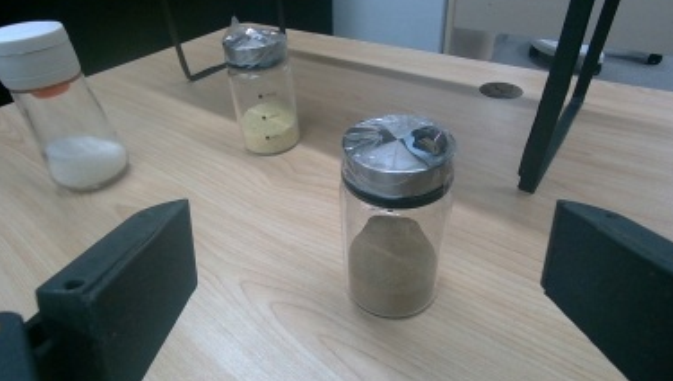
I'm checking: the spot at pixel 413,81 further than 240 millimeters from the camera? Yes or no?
yes
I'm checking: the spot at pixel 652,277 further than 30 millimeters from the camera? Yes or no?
yes
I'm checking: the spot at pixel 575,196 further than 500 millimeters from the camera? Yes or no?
no
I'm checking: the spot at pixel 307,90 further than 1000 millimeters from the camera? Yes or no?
no
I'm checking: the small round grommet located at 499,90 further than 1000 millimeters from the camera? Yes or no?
no
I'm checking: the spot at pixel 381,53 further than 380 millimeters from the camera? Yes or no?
yes
